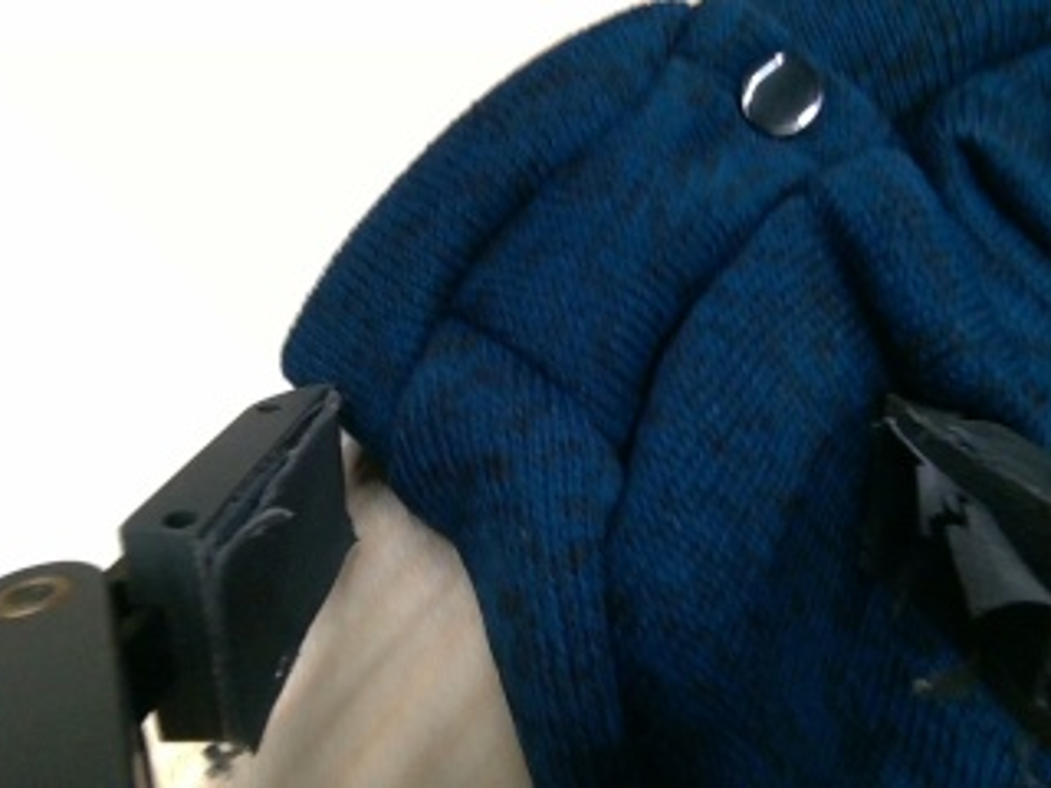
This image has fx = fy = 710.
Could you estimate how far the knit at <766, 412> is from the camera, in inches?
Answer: 3.5 in
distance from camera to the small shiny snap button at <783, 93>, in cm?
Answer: 10.4 cm
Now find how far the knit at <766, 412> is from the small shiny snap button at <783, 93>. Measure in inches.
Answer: 1.9 in
